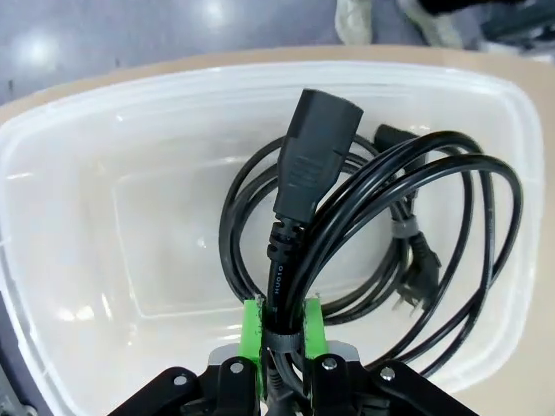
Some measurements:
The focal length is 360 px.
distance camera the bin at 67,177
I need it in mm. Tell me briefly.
The camera is separated from the bin at 67,177 by 234 mm.
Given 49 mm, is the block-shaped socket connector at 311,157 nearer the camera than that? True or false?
false
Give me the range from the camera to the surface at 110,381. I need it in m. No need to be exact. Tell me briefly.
From where the picture was taken, the surface at 110,381 is about 0.23 m away.
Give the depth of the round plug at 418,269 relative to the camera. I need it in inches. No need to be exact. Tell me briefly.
The round plug at 418,269 lies at roughly 11 in from the camera.
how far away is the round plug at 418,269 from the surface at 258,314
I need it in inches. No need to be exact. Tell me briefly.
As the crow flies, the surface at 258,314 to the round plug at 418,269 is 8 in.
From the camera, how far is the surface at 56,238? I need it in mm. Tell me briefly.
Along the camera's viewing axis, the surface at 56,238 is 218 mm out.
